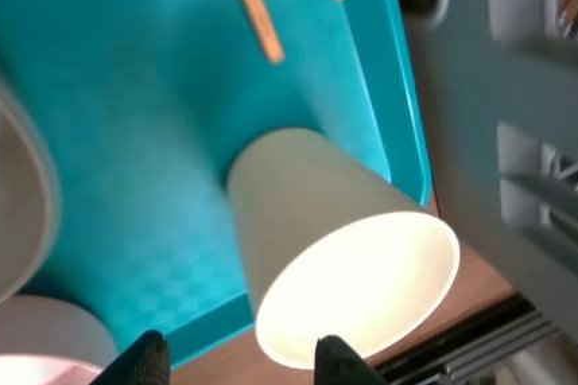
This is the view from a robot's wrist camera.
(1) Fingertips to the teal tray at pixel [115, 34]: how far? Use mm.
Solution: approx. 126 mm
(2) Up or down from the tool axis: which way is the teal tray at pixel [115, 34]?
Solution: up
